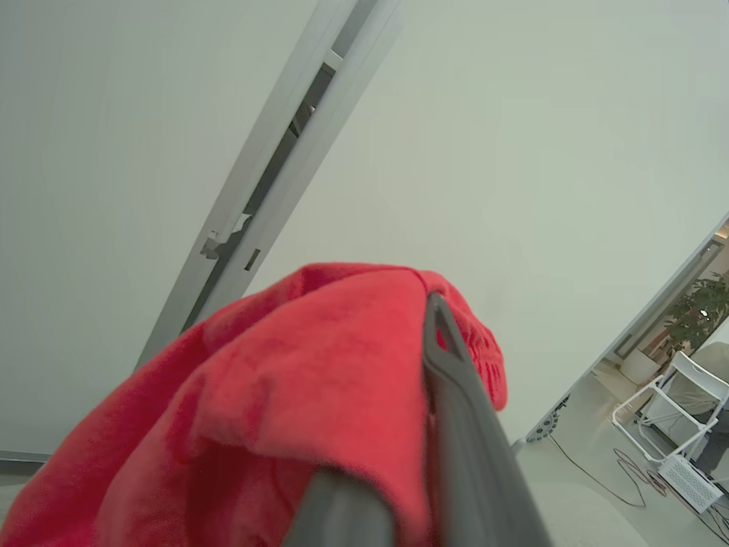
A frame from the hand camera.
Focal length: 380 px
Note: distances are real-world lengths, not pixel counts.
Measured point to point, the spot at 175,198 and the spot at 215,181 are 4.9 cm apart.
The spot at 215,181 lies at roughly 45.8 cm from the camera.
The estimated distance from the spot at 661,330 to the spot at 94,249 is 448.5 cm.
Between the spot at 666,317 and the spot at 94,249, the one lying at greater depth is the spot at 666,317.
